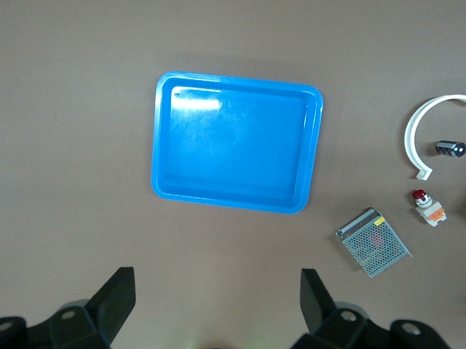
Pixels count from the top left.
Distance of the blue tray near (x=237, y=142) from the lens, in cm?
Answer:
About 60.5 centimeters.
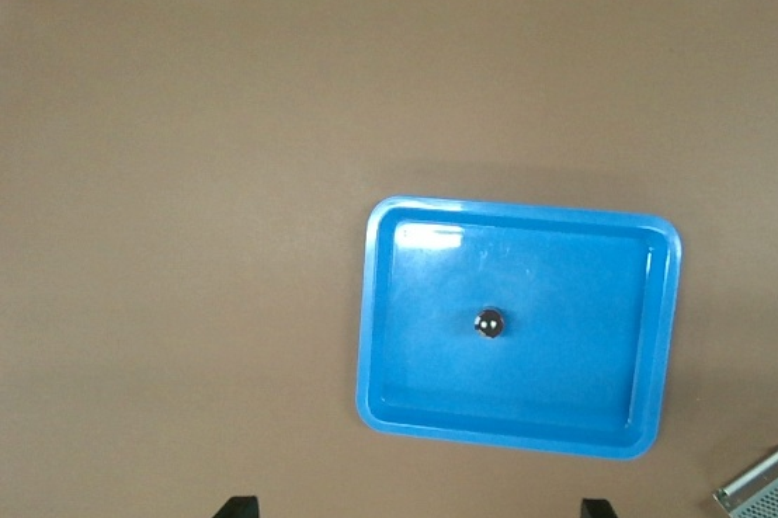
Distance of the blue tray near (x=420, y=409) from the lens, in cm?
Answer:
About 63.7 centimeters.
